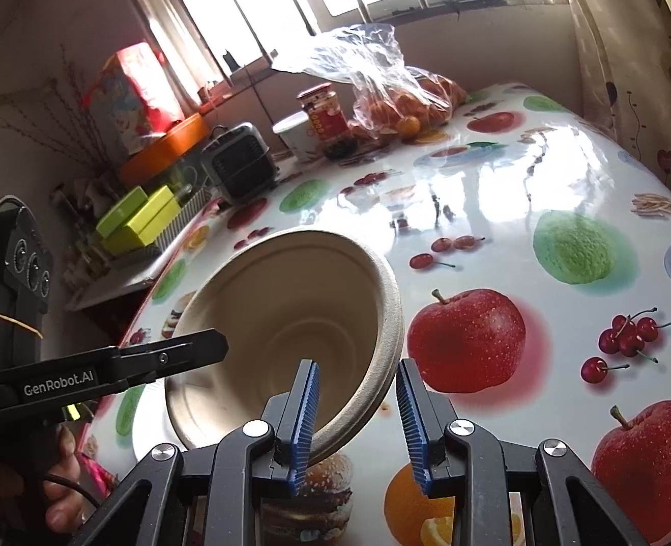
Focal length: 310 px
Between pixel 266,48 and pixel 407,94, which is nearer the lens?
Pixel 407,94
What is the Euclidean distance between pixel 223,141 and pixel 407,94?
326 mm
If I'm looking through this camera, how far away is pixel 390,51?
477 mm
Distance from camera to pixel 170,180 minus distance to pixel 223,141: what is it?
248 mm
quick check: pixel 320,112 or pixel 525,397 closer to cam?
Pixel 525,397
